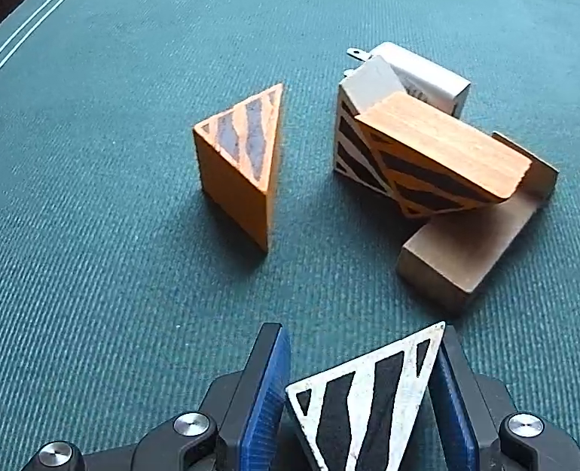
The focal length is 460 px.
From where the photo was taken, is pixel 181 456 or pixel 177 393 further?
pixel 177 393

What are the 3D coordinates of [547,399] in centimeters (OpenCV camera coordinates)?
(7.9, 5.3, 12.3)

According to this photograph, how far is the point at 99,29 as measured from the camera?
10.35 inches

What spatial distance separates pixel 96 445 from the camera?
0.387 ft

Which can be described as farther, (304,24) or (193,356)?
(304,24)

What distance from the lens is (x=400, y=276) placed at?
0.153 meters

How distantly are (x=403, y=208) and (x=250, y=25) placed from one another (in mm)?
165

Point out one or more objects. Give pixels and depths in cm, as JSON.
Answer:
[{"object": "orange striped block", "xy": [445, 156], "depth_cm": 14.1}, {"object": "white striped block", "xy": [346, 147], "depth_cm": 17.0}, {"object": "orange striped wedge", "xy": [242, 165], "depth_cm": 14.3}, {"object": "brown slab", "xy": [468, 248], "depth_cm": 14.3}, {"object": "green cloth table", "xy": [52, 173], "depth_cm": 18.4}, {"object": "white charger", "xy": [421, 77], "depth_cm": 17.6}]

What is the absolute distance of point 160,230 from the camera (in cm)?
16.6

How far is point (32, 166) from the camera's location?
0.613 feet

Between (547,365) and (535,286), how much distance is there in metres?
0.031

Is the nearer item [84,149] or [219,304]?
[219,304]

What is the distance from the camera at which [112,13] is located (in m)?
0.277

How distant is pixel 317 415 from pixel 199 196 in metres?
0.106

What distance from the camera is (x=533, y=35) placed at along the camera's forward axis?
10.44 inches

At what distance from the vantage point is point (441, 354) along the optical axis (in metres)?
0.103

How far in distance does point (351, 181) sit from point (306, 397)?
0.104 meters

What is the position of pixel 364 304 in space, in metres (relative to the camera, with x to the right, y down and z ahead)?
(0.024, 0.022, 0.147)
